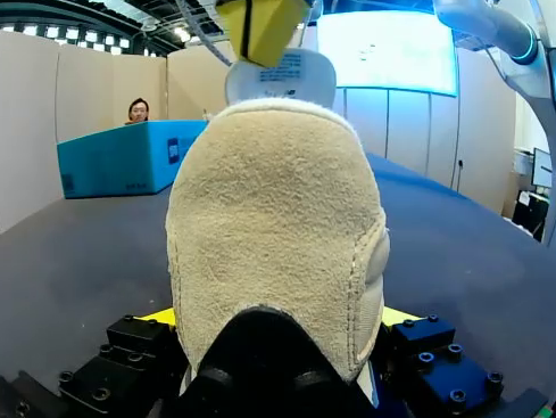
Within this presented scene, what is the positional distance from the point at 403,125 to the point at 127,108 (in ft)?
9.197

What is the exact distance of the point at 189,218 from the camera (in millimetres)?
63

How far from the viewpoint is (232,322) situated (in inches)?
2.14

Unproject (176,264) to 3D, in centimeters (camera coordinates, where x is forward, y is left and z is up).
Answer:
(6.4, 2.9, -1.6)

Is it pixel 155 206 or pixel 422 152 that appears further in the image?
pixel 422 152

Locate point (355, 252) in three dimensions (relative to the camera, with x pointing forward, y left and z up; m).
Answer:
(0.061, -0.020, -0.011)

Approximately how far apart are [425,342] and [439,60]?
5.985 feet

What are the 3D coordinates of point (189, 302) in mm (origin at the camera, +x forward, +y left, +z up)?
(61, 25, -26)

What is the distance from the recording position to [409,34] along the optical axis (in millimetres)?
1156

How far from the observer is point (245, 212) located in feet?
0.194

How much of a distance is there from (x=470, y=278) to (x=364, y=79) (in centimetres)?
172.6

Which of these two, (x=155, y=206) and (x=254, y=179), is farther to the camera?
(x=155, y=206)

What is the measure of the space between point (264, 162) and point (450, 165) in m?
2.589

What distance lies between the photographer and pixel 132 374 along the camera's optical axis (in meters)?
0.045

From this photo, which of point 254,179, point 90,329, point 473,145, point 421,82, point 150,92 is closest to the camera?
point 254,179

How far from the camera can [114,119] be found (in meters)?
1.949

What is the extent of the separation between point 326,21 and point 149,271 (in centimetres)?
202.0

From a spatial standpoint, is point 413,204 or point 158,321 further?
point 413,204

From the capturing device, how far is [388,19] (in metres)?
1.188

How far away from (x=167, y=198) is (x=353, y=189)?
0.399 meters

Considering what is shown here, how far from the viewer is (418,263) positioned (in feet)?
0.639

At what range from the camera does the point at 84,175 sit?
40.7 cm

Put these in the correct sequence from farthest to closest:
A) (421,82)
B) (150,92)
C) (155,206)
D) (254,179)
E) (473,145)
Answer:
(150,92), (473,145), (421,82), (155,206), (254,179)
